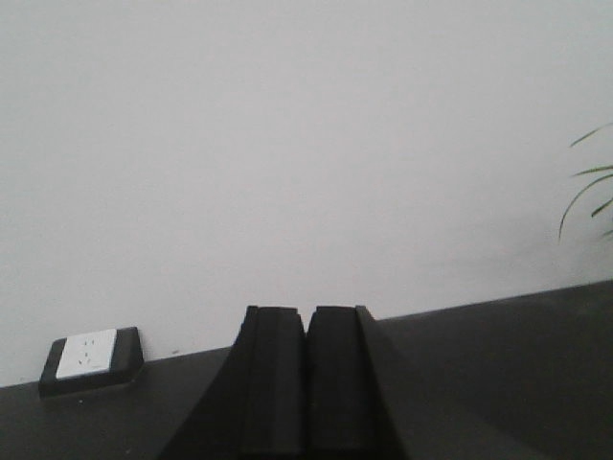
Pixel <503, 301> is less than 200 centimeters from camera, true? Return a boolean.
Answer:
true
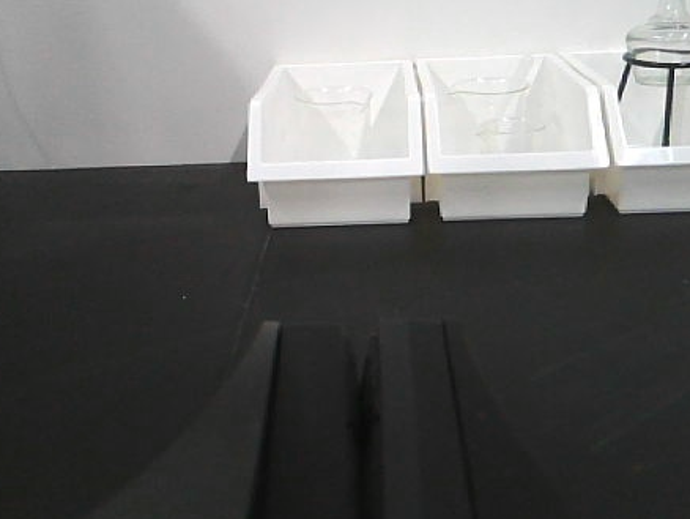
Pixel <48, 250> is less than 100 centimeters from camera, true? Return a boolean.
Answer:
true
